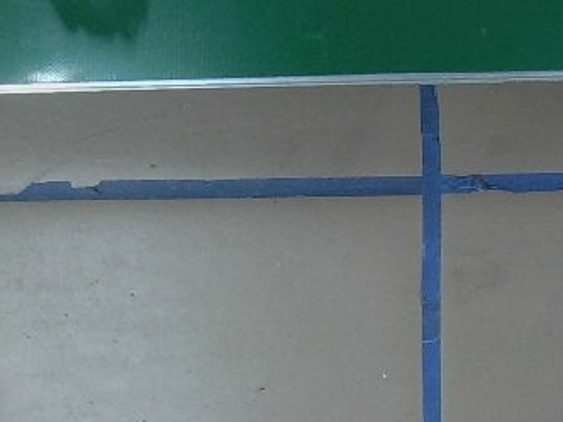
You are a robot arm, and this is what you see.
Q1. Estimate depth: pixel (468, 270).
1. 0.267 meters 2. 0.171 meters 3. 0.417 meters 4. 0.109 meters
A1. 3

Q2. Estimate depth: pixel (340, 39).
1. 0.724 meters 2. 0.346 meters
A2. 2

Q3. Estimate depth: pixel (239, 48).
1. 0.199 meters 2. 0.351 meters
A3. 2

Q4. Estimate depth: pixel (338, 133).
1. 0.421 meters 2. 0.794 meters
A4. 1

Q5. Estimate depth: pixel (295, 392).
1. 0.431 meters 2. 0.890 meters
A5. 1

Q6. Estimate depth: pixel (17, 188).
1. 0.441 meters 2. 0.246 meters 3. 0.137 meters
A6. 1

